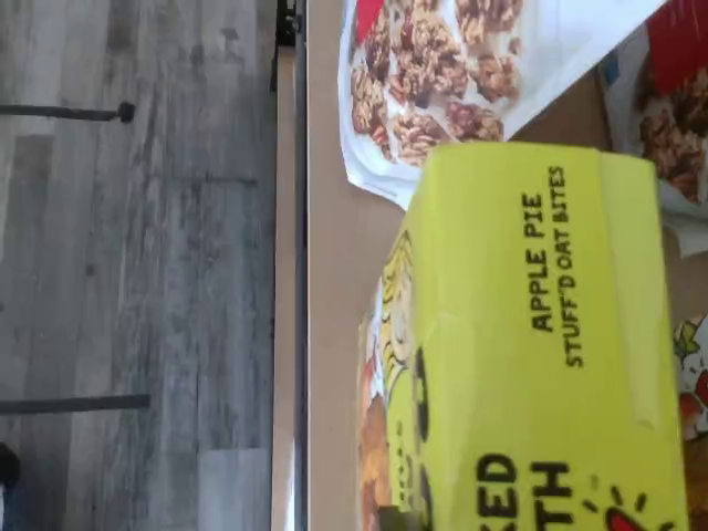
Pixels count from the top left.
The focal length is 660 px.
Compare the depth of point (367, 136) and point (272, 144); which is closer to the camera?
Point (367, 136)
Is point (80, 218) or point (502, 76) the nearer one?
Point (502, 76)
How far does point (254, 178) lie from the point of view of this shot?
Roughly 108.5 cm
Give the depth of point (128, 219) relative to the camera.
Roughly 103.0 cm
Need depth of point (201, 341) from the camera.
Roughly 98.6 cm
